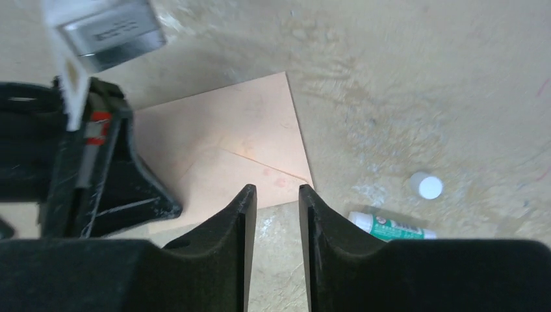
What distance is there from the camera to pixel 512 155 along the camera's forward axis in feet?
0.82

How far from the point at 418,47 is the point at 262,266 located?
0.794ft

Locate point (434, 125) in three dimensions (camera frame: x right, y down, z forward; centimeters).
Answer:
(13.5, -3.0, 24.7)

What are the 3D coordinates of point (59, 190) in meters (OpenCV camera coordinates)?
(-0.120, 0.017, 0.152)

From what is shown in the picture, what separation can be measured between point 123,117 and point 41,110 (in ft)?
0.14

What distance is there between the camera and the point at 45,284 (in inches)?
1.23

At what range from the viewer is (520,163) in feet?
0.82

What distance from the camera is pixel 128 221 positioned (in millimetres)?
220

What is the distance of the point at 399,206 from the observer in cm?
25.9

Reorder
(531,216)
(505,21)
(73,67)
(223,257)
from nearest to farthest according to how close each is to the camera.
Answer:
1. (223,257)
2. (73,67)
3. (505,21)
4. (531,216)

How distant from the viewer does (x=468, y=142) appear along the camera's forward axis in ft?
0.82

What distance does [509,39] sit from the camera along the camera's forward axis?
0.23 metres

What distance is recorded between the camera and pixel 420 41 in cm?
23.7

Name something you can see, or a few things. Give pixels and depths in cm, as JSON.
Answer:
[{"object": "envelope", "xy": [253, 136], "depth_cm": 25.0}]

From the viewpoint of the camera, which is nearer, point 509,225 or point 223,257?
point 223,257

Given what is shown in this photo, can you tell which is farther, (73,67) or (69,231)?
(69,231)

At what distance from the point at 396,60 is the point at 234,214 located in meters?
0.20

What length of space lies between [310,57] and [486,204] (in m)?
0.21
